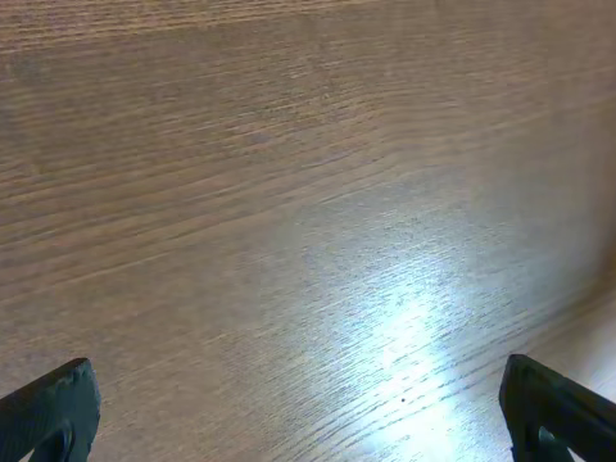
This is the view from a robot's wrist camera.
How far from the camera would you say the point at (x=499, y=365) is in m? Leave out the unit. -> 0.318
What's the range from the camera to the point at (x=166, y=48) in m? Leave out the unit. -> 0.203
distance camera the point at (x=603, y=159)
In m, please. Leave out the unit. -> 0.350
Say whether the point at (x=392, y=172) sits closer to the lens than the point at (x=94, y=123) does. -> No.
